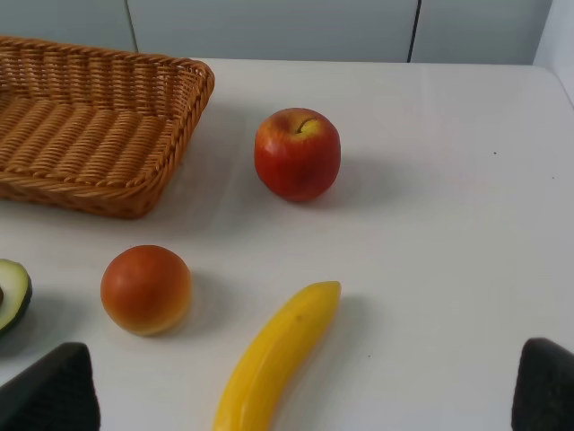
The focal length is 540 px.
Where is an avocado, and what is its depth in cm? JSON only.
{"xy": [10, 294], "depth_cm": 40.5}
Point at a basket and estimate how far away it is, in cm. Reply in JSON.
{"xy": [89, 136], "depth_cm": 55.6}
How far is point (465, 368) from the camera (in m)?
0.406
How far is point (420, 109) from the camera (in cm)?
61.0
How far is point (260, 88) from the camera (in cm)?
63.7
